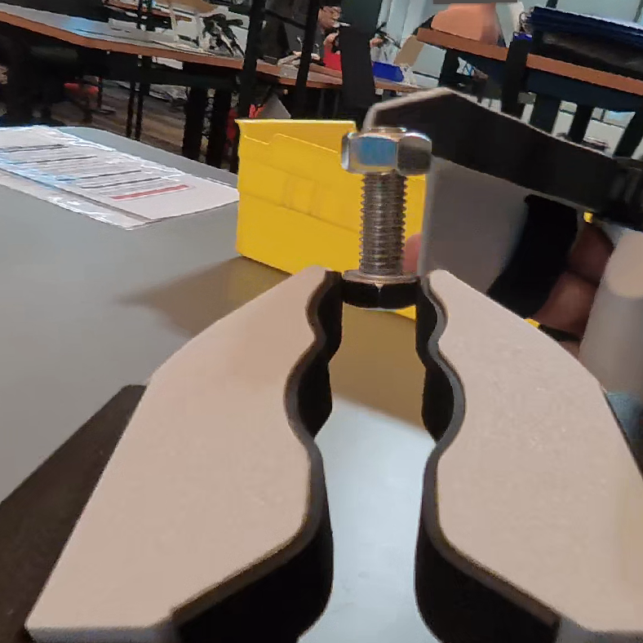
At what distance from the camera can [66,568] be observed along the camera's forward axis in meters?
0.072

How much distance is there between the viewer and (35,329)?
0.365 m

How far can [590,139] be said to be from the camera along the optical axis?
11.443 feet

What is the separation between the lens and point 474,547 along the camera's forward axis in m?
0.070

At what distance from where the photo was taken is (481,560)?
69mm

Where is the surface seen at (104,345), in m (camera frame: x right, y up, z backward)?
(-0.114, -0.012, -0.363)

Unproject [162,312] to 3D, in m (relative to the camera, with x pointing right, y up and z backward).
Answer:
(-0.096, 0.006, -0.416)

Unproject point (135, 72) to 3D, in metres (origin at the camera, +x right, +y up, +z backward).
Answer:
(-0.662, 0.910, -2.457)

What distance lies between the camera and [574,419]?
85 mm

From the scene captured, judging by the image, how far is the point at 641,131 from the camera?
1.571 m

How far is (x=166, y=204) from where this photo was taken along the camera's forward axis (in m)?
0.628

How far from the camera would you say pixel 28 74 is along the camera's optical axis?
2469 millimetres
